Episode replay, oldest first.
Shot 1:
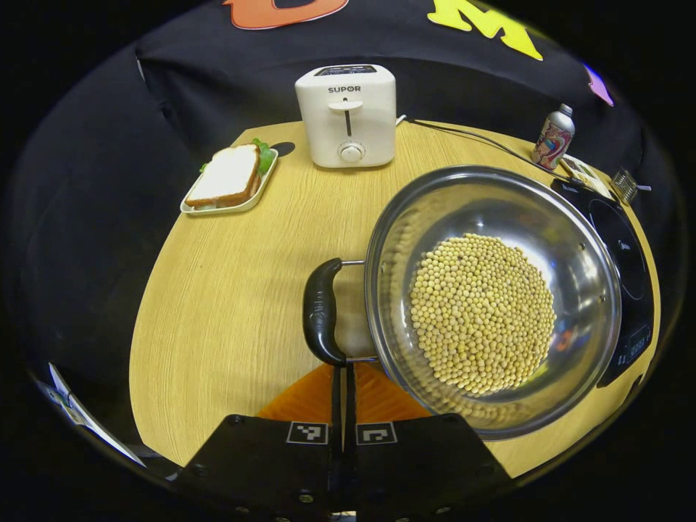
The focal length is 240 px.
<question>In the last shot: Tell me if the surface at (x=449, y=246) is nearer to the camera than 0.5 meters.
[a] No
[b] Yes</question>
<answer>[b] Yes</answer>
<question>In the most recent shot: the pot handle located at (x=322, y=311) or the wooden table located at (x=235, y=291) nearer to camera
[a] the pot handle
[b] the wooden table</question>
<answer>[a] the pot handle</answer>
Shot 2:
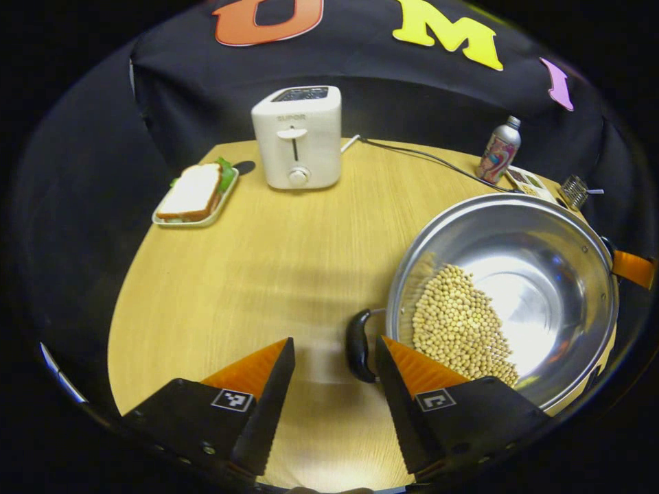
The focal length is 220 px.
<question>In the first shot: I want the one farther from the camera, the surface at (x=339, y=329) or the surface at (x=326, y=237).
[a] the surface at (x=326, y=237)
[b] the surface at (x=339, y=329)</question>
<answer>[a] the surface at (x=326, y=237)</answer>
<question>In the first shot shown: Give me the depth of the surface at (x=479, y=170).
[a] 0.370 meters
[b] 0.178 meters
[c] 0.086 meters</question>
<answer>[b] 0.178 meters</answer>
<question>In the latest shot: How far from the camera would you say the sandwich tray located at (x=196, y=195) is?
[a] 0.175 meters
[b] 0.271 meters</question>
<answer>[b] 0.271 meters</answer>
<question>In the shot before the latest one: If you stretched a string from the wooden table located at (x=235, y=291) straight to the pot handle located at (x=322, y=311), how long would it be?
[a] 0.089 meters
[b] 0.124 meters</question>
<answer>[b] 0.124 meters</answer>
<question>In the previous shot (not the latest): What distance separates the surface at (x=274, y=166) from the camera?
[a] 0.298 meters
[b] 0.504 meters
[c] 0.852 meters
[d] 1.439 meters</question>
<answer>[a] 0.298 meters</answer>
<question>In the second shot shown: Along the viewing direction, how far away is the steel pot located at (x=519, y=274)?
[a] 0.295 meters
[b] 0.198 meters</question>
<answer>[b] 0.198 meters</answer>
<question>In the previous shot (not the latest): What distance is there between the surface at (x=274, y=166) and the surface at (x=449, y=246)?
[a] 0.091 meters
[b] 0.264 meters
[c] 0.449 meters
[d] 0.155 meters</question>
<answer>[b] 0.264 meters</answer>
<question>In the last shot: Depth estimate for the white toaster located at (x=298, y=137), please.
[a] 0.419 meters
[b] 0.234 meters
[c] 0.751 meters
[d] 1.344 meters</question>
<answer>[b] 0.234 meters</answer>
